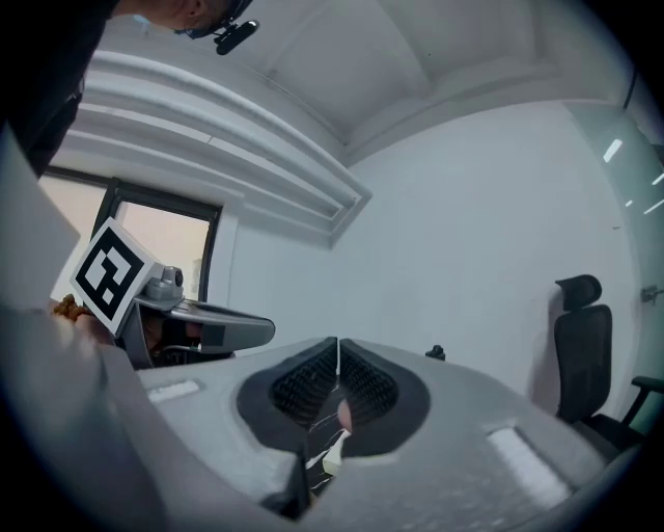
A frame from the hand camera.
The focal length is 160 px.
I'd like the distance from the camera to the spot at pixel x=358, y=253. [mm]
Roughly 1445 mm from the viewpoint.
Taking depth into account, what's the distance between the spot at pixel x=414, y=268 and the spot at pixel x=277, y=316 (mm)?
~1114 mm
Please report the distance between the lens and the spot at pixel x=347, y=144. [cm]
Close to 205.1 cm.
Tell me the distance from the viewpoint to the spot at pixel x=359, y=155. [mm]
1842 mm or so.
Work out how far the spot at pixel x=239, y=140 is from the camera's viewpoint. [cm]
Around 74.0 cm.
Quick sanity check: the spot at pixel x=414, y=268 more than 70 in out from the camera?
No
